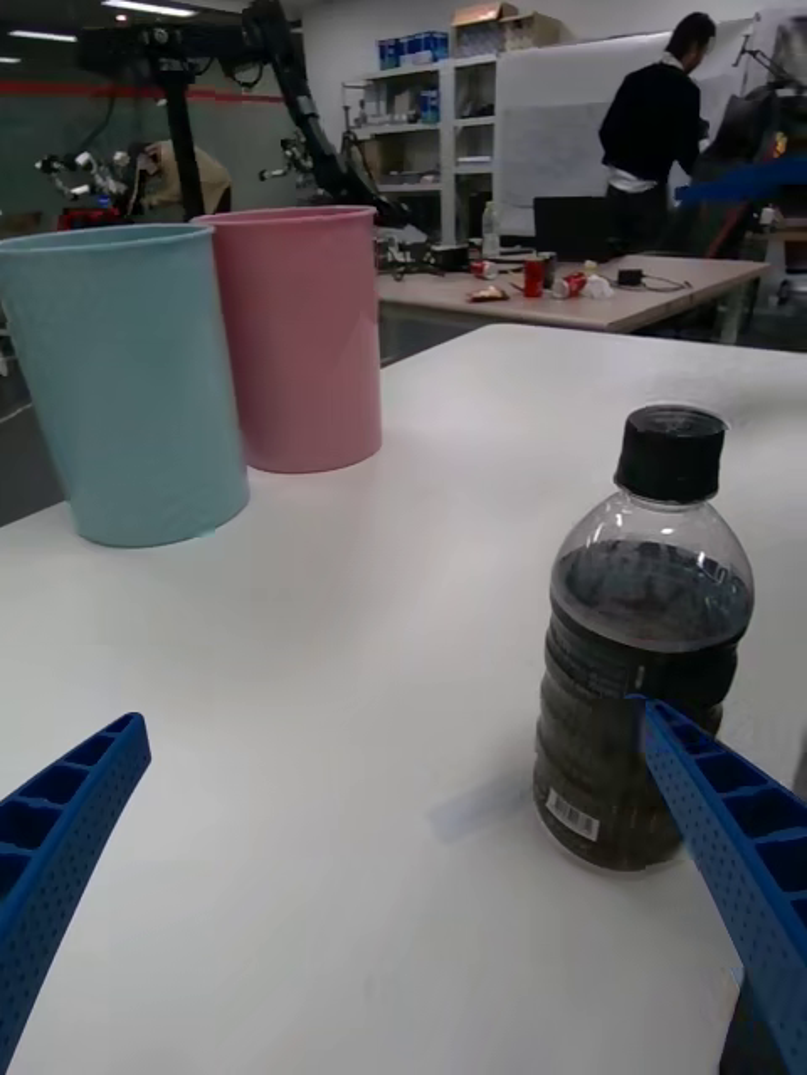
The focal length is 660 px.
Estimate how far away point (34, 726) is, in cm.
35.9
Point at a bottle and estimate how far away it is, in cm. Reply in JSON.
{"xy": [646, 672], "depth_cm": 21.7}
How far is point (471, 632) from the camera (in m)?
0.412
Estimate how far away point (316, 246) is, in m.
0.536
